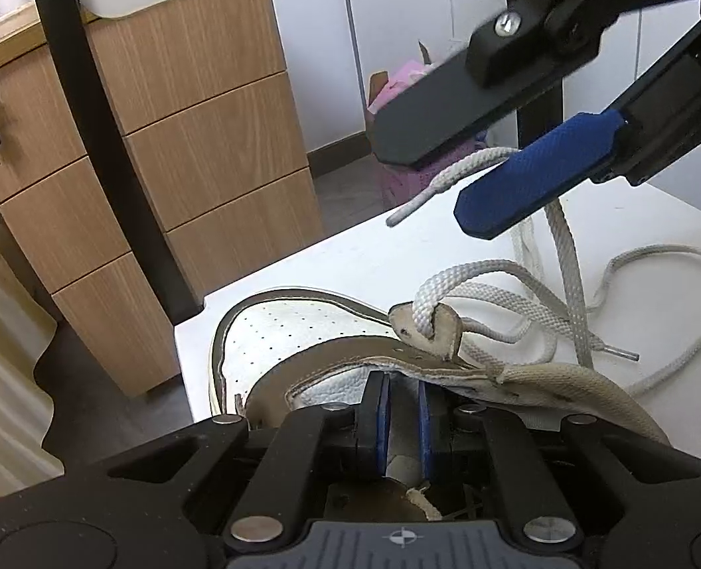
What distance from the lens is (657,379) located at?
20.9cm

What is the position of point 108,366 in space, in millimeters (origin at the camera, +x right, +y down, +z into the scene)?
(-369, 125, 685)

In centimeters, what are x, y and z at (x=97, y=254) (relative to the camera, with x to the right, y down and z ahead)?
(-33.2, -3.6, 59.0)

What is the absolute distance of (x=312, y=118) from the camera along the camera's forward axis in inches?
45.24

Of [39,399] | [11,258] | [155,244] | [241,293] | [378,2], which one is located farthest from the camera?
[378,2]

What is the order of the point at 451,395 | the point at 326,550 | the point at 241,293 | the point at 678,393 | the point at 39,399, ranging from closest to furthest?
the point at 326,550, the point at 451,395, the point at 678,393, the point at 241,293, the point at 39,399

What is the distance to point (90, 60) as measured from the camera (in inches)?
8.62

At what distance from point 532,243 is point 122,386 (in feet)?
2.176

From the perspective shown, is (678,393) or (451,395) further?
(678,393)

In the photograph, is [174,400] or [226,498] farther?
[174,400]

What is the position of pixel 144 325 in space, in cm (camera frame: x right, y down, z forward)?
(-30.3, 6.2, 68.4)

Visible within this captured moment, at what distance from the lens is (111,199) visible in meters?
0.260

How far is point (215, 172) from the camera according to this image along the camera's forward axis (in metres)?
0.620

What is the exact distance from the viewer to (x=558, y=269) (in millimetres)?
280

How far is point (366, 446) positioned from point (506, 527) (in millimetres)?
39

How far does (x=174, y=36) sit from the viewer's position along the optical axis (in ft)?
1.627

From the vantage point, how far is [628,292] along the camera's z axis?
0.836 ft

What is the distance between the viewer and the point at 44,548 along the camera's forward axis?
51mm

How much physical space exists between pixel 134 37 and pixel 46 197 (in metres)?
0.215

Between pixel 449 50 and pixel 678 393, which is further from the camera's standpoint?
pixel 449 50

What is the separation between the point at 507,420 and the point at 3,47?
575mm

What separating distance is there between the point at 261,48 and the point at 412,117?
1.755 feet

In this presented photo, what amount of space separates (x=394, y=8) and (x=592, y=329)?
2.760 feet
